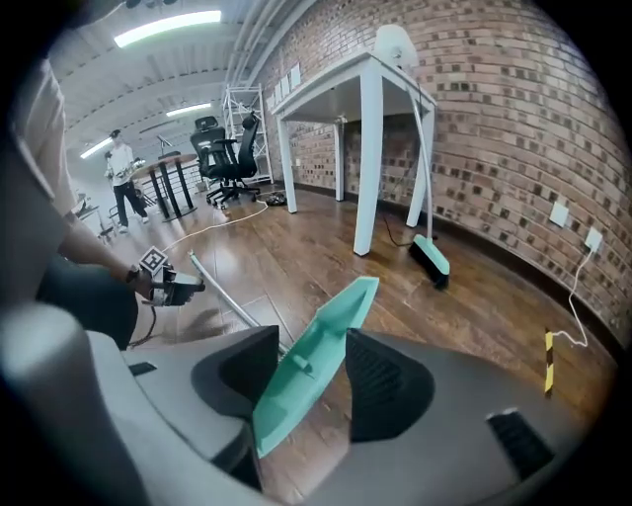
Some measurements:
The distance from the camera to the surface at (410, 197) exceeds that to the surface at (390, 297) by 41.1cm.
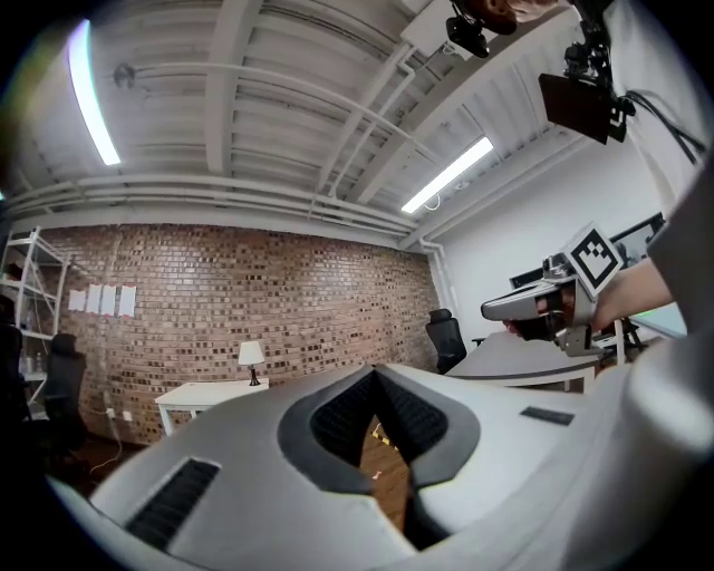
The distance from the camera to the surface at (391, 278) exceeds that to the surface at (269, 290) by 94.8cm.
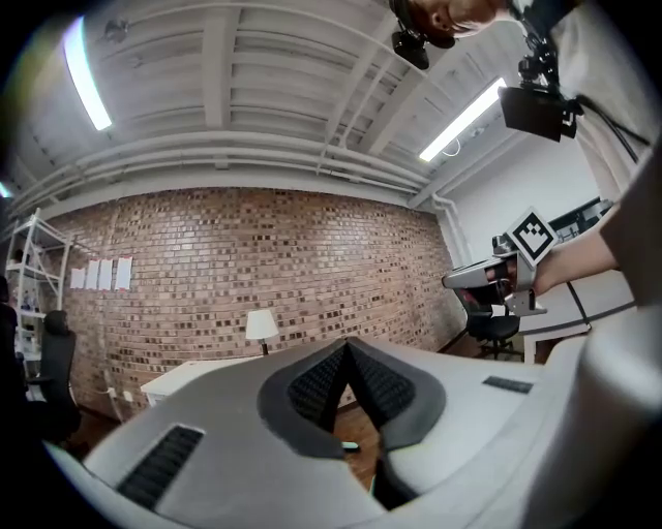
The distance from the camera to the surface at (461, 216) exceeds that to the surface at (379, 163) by 57.2cm.
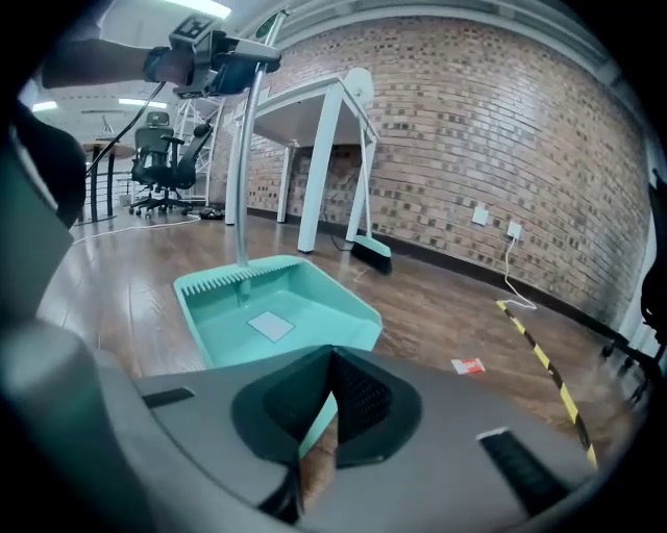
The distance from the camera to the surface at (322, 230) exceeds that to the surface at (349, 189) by 16.6cm.
